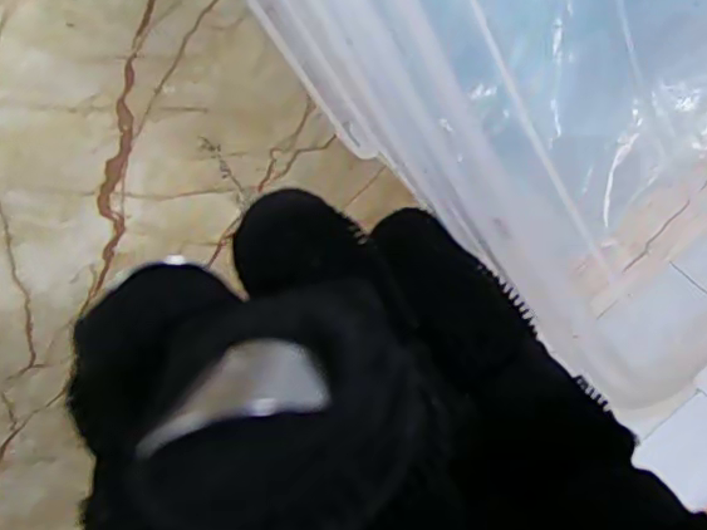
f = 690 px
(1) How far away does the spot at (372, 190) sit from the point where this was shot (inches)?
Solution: 10.6 inches
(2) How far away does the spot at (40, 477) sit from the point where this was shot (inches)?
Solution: 11.1 inches
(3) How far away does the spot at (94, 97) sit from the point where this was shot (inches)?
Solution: 8.3 inches
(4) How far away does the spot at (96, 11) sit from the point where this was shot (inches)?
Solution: 7.8 inches
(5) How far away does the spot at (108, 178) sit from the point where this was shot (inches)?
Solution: 8.9 inches
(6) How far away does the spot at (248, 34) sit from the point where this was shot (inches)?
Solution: 8.5 inches
